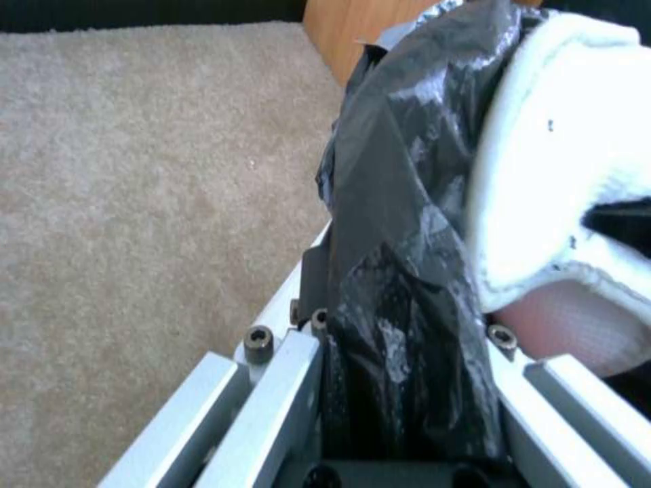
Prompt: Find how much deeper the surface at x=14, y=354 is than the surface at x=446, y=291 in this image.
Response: 25.6 cm.

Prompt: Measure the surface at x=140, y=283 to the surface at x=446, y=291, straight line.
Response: 41.9 cm.

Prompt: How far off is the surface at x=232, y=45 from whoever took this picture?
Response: 66.5 cm.

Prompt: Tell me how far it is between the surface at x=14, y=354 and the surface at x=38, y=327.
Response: 2.6 cm.

